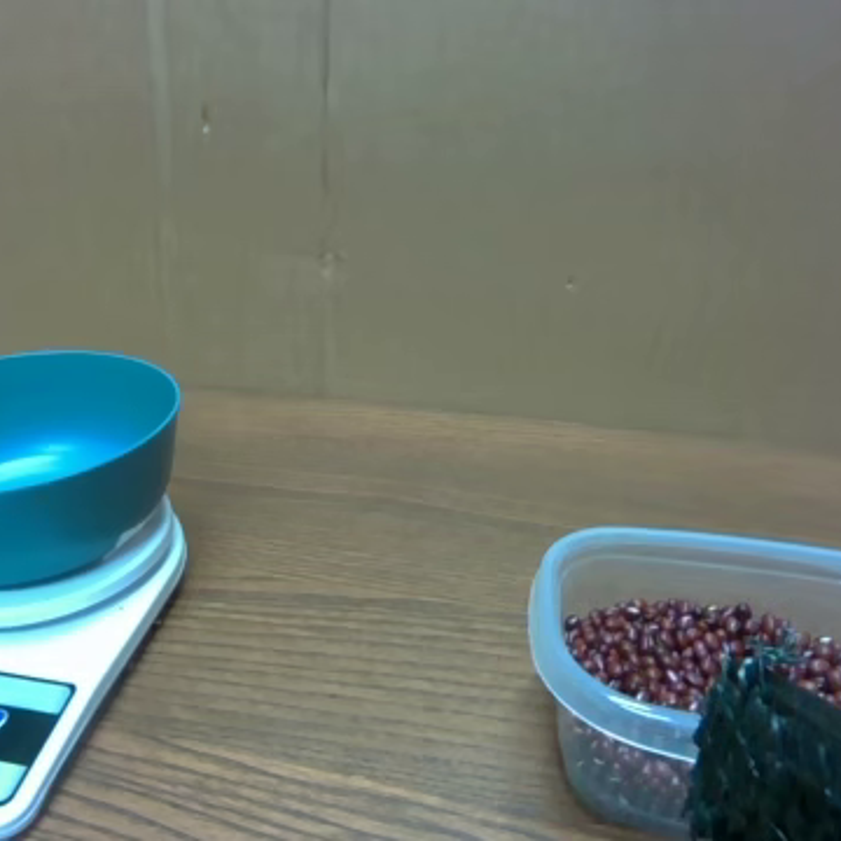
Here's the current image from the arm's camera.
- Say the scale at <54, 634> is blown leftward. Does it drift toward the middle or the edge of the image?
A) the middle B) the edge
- B) the edge
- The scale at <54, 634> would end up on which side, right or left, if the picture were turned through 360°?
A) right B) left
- B) left
